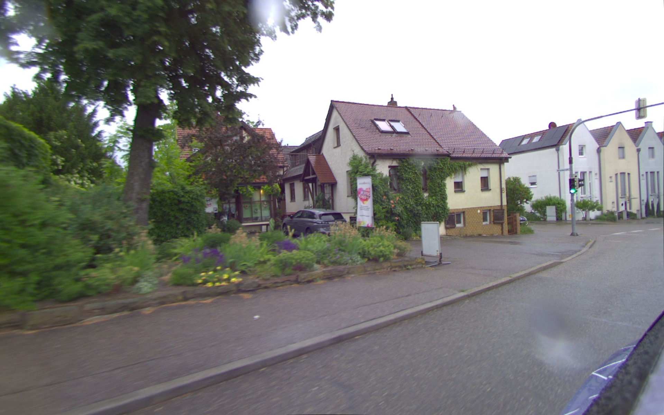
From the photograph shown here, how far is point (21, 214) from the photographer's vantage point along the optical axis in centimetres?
439

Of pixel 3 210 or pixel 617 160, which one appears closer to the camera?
pixel 3 210

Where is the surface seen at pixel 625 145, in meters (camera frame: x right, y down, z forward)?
(32.16, -6.04, 37.08)

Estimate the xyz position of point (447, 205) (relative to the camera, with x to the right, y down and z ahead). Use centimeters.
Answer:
(626, 8, 1789)

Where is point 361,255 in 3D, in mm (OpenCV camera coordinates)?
(780, 1164, 7968)

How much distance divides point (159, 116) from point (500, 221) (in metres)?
18.1

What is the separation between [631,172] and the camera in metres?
37.0

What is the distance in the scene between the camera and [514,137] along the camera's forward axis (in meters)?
43.2

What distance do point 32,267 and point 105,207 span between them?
2514 mm

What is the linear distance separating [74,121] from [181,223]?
1042 cm

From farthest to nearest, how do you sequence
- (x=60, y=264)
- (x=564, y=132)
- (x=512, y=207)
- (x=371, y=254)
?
(x=564, y=132) > (x=512, y=207) > (x=371, y=254) > (x=60, y=264)

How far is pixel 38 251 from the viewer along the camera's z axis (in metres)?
4.58

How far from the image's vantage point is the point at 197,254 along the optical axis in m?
5.85

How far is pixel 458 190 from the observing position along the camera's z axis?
60.8 ft

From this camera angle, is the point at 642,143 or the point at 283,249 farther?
the point at 642,143

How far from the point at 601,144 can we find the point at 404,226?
3280 cm

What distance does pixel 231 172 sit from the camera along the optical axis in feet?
48.0

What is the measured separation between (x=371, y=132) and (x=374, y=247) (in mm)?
10708

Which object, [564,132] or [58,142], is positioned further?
[564,132]

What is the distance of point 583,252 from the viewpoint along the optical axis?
37.8ft

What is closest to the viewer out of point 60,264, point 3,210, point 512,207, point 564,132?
point 3,210

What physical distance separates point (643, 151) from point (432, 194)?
1424 inches

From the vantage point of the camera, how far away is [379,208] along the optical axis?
15.6 metres
